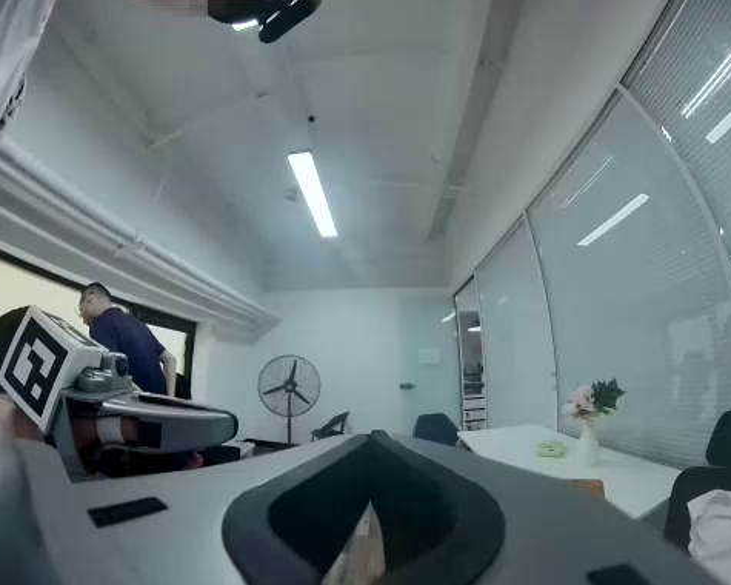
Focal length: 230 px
(1) Which of the surface at [407, 203] and the surface at [225, 119] is the camera farther from?
Solution: Probably the surface at [407, 203].
(2) Which of the surface at [357, 136] and the surface at [436, 262] is the camera farther from?
Solution: Probably the surface at [436, 262].
(3) Which of the surface at [514, 297] and the surface at [225, 382] is the camera farther from?
Solution: Probably the surface at [225, 382].
(4) From this vantage point, how far off is the surface at [173, 236]?
Solution: Approximately 1.97 meters.
(5) Estimate the real-world distance between the surface at [225, 119] and the surface at [173, 236].
Solution: The distance is about 1.24 meters.
